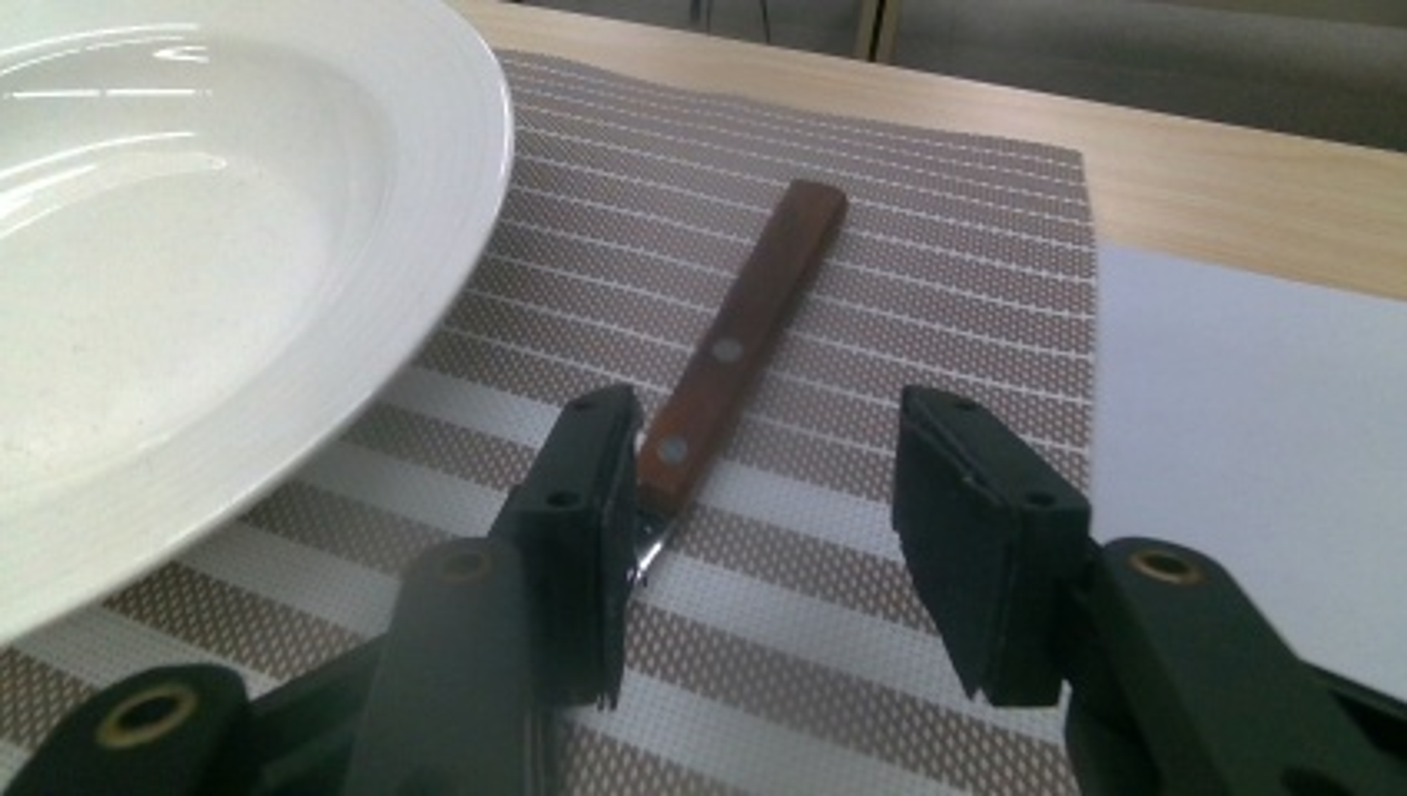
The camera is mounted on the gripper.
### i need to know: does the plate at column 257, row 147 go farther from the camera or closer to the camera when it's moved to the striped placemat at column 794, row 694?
closer

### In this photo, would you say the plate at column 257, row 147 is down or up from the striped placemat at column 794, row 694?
up

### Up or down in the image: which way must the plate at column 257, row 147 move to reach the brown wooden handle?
down

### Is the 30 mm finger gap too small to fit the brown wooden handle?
No.

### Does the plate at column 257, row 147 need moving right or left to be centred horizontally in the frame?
right

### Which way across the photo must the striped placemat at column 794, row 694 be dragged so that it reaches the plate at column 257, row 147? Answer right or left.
left

